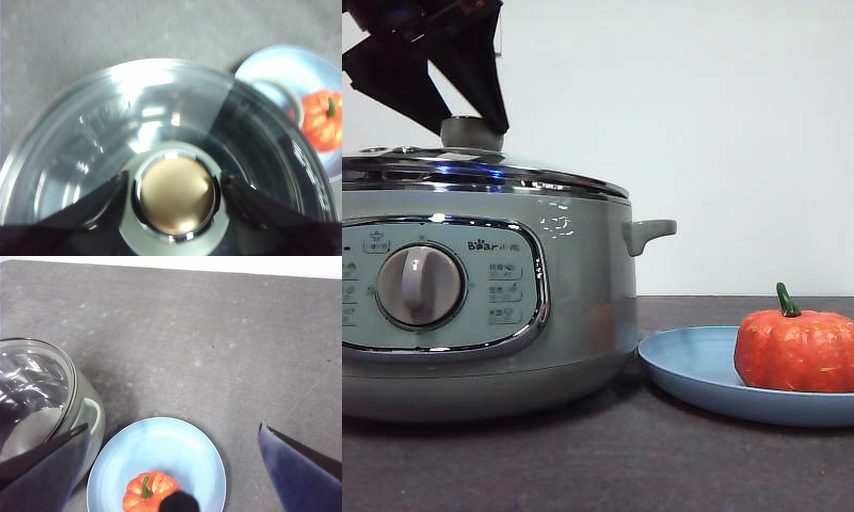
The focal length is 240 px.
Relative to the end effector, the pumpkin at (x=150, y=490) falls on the left.
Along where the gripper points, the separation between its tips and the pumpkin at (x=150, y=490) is 0.123 meters.
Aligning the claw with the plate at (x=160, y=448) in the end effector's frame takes 0.024 meters to the left and 0.172 meters down.
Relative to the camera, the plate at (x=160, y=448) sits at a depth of 0.396 meters.
